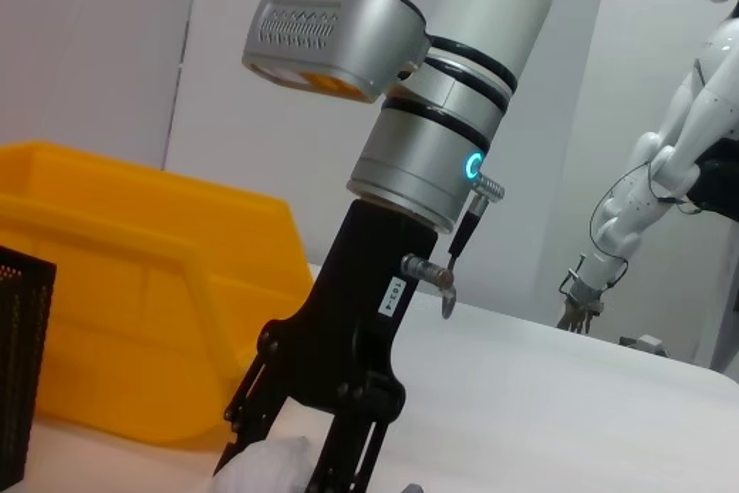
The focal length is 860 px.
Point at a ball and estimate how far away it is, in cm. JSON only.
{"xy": [276, 468], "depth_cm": 38.7}
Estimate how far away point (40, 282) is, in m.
0.396
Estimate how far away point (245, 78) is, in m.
0.881
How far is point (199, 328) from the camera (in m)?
0.453
